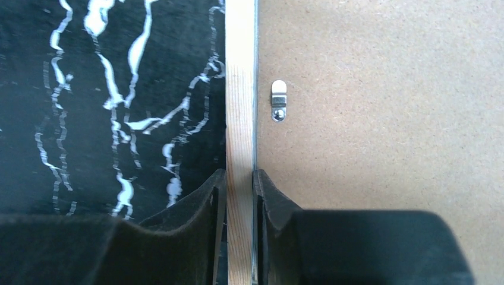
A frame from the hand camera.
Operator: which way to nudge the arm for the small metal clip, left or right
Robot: Right
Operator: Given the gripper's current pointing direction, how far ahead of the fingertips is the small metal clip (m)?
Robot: 0.034 meters
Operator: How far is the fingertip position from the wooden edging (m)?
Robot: 0.020 meters
